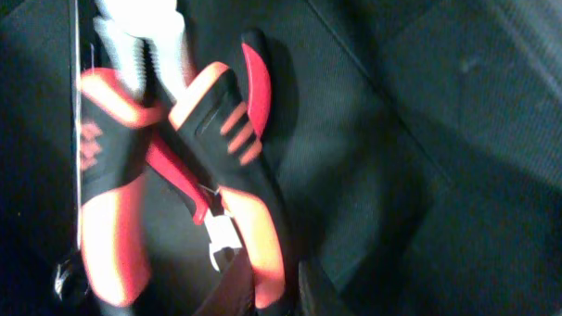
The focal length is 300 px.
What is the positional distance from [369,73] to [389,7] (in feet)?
0.151

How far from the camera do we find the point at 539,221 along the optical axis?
0.094m

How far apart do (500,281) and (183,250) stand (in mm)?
125

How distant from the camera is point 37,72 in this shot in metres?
0.135

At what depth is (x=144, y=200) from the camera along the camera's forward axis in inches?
5.60

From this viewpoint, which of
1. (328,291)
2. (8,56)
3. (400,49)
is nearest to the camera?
(328,291)

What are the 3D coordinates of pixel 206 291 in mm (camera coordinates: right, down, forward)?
(-37, 65, 147)

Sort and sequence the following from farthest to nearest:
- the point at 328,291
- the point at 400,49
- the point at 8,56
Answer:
the point at 8,56, the point at 400,49, the point at 328,291

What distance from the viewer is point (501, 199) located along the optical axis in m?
0.113

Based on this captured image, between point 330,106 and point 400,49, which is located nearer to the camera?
point 400,49

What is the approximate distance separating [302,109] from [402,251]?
82 millimetres

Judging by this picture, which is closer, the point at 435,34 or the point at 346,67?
the point at 435,34

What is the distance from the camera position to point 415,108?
123mm

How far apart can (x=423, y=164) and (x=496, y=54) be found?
8.1cm

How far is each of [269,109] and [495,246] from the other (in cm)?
10.2

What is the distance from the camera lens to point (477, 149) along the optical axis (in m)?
0.106

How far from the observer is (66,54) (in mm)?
135

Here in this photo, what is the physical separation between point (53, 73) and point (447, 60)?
16.2 cm

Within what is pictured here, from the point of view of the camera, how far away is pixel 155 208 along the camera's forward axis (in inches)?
5.62

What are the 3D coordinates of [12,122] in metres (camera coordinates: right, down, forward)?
(-0.126, -0.016, 0.137)

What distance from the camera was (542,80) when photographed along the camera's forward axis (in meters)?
0.068

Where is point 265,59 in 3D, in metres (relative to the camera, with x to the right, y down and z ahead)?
(-0.007, -0.044, 0.133)

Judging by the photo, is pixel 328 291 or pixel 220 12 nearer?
pixel 328 291
